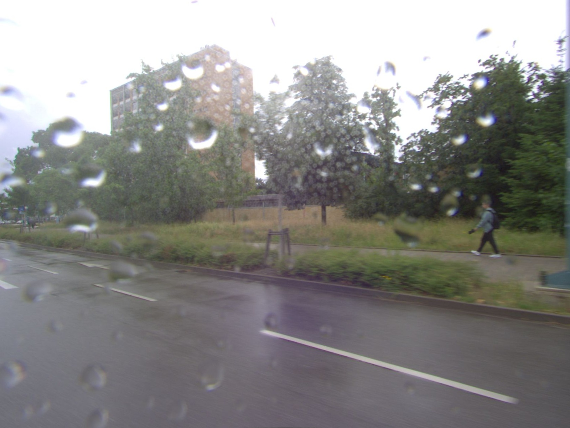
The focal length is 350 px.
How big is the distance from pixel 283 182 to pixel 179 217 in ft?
129

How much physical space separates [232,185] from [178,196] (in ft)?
21.8

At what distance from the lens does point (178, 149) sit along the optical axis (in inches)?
1251

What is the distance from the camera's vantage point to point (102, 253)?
649 inches

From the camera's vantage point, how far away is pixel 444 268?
736cm

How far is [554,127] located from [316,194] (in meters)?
12.8

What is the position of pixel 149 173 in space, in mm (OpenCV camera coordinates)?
(-13325, -3811, 34462)

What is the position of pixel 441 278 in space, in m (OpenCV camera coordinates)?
(2.93, 1.15, 6.56)

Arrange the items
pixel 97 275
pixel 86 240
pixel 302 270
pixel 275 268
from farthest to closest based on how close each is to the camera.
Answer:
pixel 86 240
pixel 97 275
pixel 275 268
pixel 302 270

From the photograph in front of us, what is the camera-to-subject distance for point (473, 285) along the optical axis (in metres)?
6.34

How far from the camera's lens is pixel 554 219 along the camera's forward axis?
13.3 meters

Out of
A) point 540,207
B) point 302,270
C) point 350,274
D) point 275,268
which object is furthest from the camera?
point 540,207

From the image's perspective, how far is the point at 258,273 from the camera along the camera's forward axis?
9.62 meters

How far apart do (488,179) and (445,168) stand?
185 inches

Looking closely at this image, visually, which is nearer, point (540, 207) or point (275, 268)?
point (275, 268)

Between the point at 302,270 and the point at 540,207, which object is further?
the point at 540,207

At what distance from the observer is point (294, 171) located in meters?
9.84

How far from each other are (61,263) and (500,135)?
22.5 metres

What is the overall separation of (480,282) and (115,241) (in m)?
14.4

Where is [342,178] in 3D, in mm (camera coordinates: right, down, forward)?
(3380, -1988, 20634)

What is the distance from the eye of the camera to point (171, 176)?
30.5m

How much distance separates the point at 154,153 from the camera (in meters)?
31.5

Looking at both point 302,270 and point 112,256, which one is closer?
point 302,270
